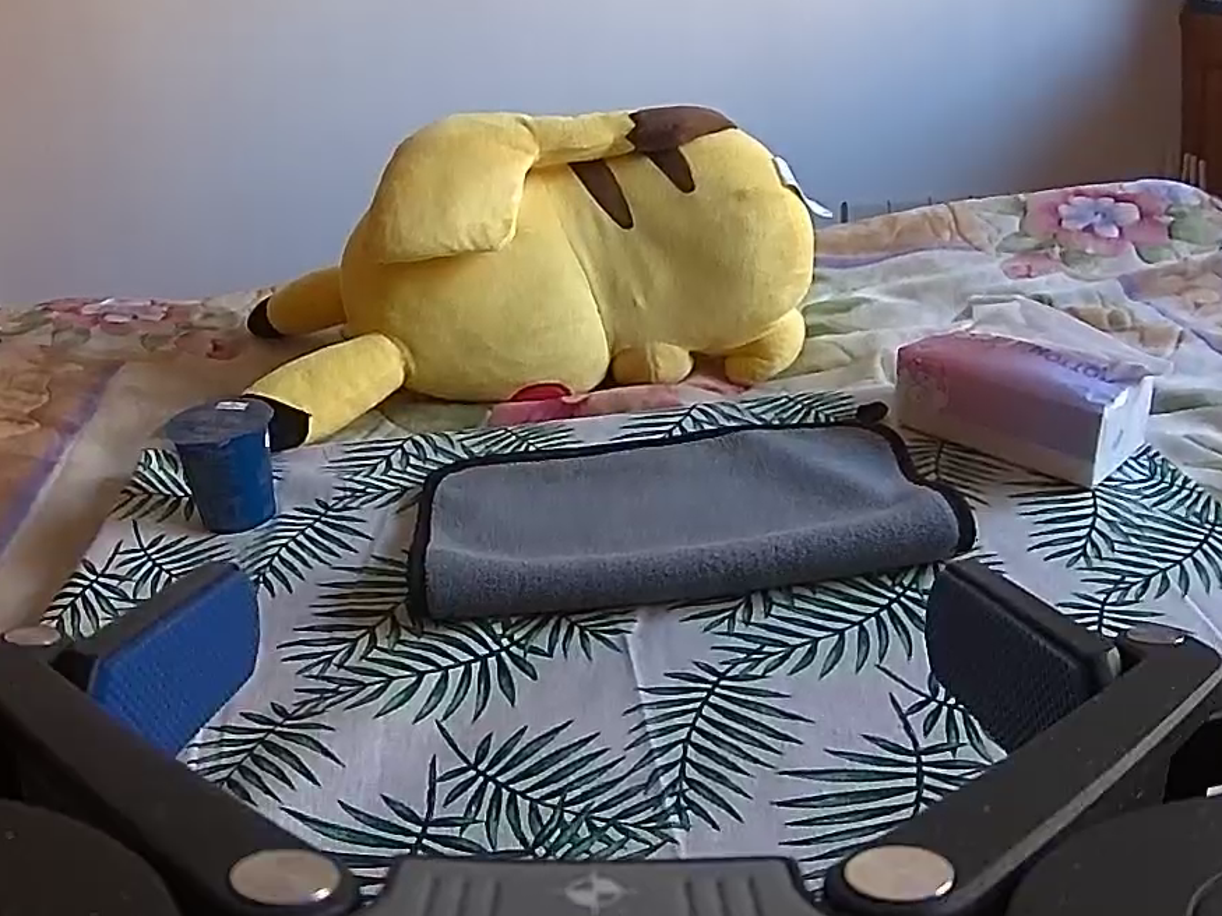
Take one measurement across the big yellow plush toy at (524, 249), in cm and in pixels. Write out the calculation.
Actual span ≈ 21.0 cm
Endpoints: (506, 114), (542, 383)
Span in the image = √((542 - 506)² + (383 - 114)²) = 271 px
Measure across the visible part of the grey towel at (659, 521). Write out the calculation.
Actual span ≈ 27.5 cm
Endpoints: (412, 551), (935, 488)
Span in the image = √((935 - 412)² + (551 - 488)²) = 527 px
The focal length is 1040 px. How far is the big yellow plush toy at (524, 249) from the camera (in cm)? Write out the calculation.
Depth = focal length × actual span / span in the image = 1040 × 21.0 / 271 = 80.6 cm
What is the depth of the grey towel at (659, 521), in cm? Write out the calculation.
Depth = focal length × actual span / span in the image = 1040 × 27.5 / 527 = 54.3 cm
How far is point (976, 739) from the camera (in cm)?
38.2
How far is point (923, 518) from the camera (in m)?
0.504
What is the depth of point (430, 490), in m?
0.612
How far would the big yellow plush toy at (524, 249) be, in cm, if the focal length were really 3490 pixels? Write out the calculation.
Depth = focal length × actual span / span in the image = 3490 × 21.0 / 271 = 270.4 cm
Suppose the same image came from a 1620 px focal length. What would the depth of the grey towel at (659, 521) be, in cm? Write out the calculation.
Depth = focal length × actual span / span in the image = 1620 × 27.5 / 527 = 84.5 cm
